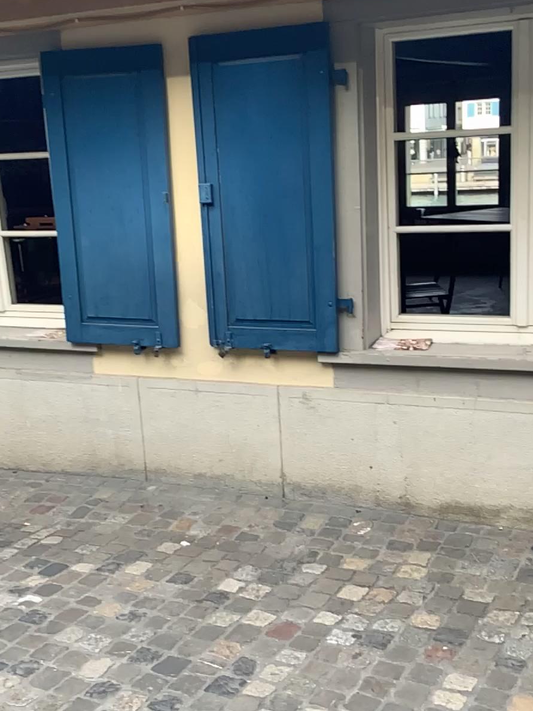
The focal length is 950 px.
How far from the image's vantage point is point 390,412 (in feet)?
12.4

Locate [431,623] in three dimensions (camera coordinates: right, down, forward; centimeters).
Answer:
(52, 85, 299)

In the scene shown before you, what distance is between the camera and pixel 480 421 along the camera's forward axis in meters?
3.64

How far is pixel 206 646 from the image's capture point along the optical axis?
293cm

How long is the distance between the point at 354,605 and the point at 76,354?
6.15ft

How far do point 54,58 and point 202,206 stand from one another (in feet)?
2.98

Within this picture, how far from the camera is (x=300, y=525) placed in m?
3.76

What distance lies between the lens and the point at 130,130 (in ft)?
13.1

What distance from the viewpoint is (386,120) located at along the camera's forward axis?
3.68 metres

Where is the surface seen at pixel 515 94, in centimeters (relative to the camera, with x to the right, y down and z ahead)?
(93, -98, 356)

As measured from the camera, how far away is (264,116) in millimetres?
3700

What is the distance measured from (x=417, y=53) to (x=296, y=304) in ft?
3.50

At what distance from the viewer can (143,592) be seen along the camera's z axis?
3.31 m

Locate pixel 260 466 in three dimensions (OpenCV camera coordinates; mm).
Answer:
(-25, 478, 4095)

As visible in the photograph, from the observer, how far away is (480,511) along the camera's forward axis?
3711 mm

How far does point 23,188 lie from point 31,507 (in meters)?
1.52

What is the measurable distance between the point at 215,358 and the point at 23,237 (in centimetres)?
129
